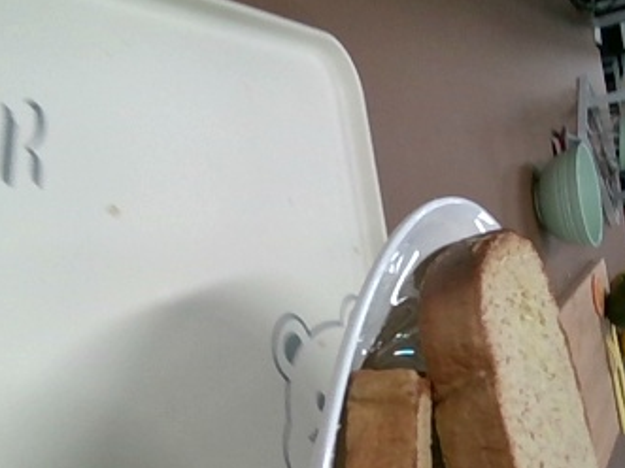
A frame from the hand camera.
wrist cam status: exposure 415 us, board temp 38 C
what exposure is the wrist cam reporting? The wrist cam exposure is 415 us.
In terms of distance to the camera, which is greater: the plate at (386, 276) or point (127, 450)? Point (127, 450) is further away.
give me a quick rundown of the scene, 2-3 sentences A large off-white tray with a bear face outline and some lettering fills the left side, on a brownish surface. At the lower right, thick pieces of bread sit in a white dish. Further back on the right are a pale green bowl, part of a rack and a wooden board with some items on it.
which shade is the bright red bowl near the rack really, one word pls Green
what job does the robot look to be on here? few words Handling bread slices, probably moving them
